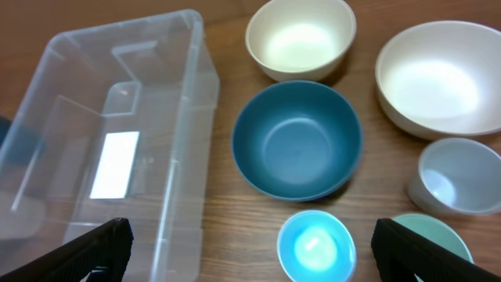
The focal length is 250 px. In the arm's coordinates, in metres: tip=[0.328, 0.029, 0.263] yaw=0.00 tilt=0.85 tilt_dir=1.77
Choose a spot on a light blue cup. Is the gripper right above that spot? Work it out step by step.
Light blue cup: pixel (315, 244)
Where the gripper would land: (292, 244)
Offset right in the picture ≈ 0.028 m
Offset up in the picture ≈ 0.000 m
Picture right, in the arm's axes = (cos(yaw), sin(yaw)) = (cos(0.00), sin(0.00)) = (1.000, 0.000)
Picture up, in the arm's axes = (-sin(yaw), cos(yaw)) = (0.000, 1.000)
Move = offset right * picture right + offset up * picture up = 0.028 * (1.000, 0.000) + 0.000 * (0.000, 1.000) = (0.028, 0.000) m
New position = tip + move = (0.328, 0.029) + (0.028, 0.000) = (0.356, 0.029) m
Distance to move = sqrt(0.028^2 + 0.000^2) = 0.028 m
Lined up (within 0.02 m)? 0.028 >= 0.02, so no
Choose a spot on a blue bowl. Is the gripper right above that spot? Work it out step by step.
Blue bowl: pixel (297, 141)
Where the gripper would land: (292, 244)
Offset right in the picture ≈ 0.016 m
Offset up in the picture ≈ 0.148 m
Picture right, in the arm's axes = (cos(yaw), sin(yaw)) = (cos(0.00), sin(0.00)) = (1.000, 0.000)
Picture up, in the arm's axes = (-sin(yaw), cos(yaw)) = (0.000, 1.000)
Move = offset right * picture right + offset up * picture up = 0.016 * (1.000, 0.000) + 0.148 * (0.000, 1.000) = (0.016, 0.148) m
New position = tip + move = (0.328, 0.029) + (0.016, 0.148) = (0.344, 0.177) m
Distance to move = sqrt(0.016^2 + 0.148^2) = 0.149 m
Lined up (within 0.02 m)? 0.149 >= 0.02, so no
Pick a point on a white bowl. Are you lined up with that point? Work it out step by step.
White bowl: pixel (442, 74)
Where the gripper would land: (292, 244)
Offset right in the picture ≈ 0.236 m
Offset up in the picture ≈ 0.234 m
Picture right, in the arm's axes = (cos(yaw), sin(yaw)) = (cos(0.00), sin(0.00)) = (1.000, 0.000)
Picture up, in the arm's axes = (-sin(yaw), cos(yaw)) = (0.000, 1.000)
Move = offset right * picture right + offset up * picture up = 0.236 * (1.000, 0.000) + 0.234 * (0.000, 1.000) = (0.236, 0.234) m
New position = tip + move = (0.328, 0.029) + (0.236, 0.234) = (0.564, 0.263) m
Distance to move = sqrt(0.236^2 + 0.234^2) = 0.332 m
Lined up (within 0.02 m)? 0.332 >= 0.02, so no
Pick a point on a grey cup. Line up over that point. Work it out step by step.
Grey cup: pixel (459, 176)
Where the gripper would land: (292, 244)
Offset right in the picture ≈ 0.203 m
Offset up in the picture ≈ 0.075 m
Picture right, in the arm's axes = (cos(yaw), sin(yaw)) = (cos(0.00), sin(0.00)) = (1.000, 0.000)
Picture up, in the arm's axes = (-sin(yaw), cos(yaw)) = (0.000, 1.000)
Move = offset right * picture right + offset up * picture up = 0.203 * (1.000, 0.000) + 0.075 * (0.000, 1.000) = (0.203, 0.075) m
New position = tip + move = (0.328, 0.029) + (0.203, 0.075) = (0.531, 0.104) m
Distance to move = sqrt(0.203^2 + 0.075^2) = 0.216 m
Lined up already (within 0.02 m)? 0.216 >= 0.02, so no
